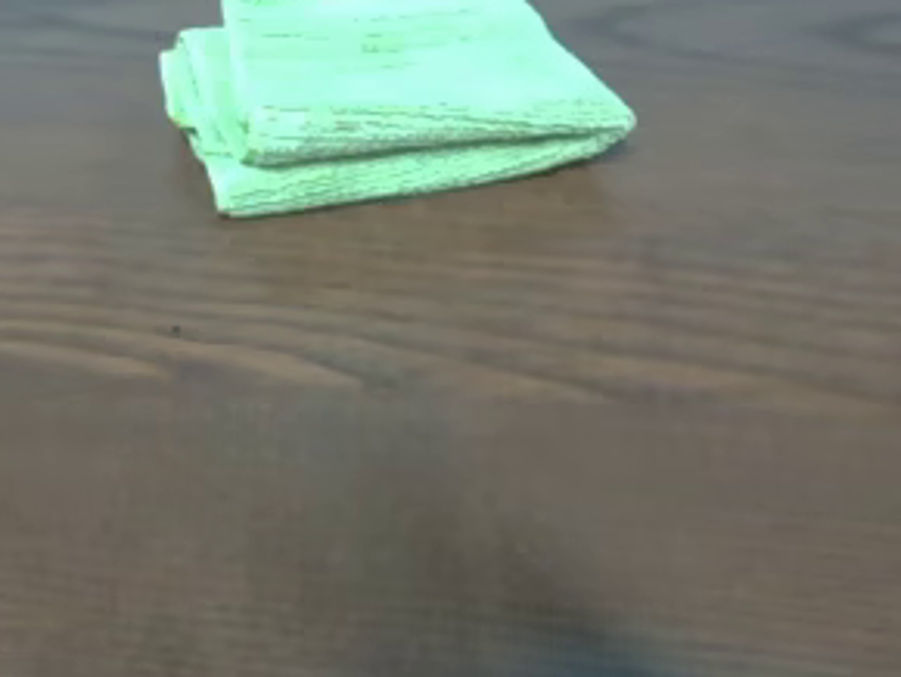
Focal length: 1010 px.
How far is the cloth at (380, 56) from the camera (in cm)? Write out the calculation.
Real size ~ 15.2 cm
Opposite edges: (166, 86), (548, 33)
Size in the image = sqrt((548 - 166)**2 + (86 - 33)**2) = 386 px
Distance from the camera = focal length * real size / size in the image = 1010 * 15.2 / 386 = 39.8 cm
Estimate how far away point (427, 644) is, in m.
0.249
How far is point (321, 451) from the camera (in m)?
0.294
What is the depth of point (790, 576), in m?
0.258
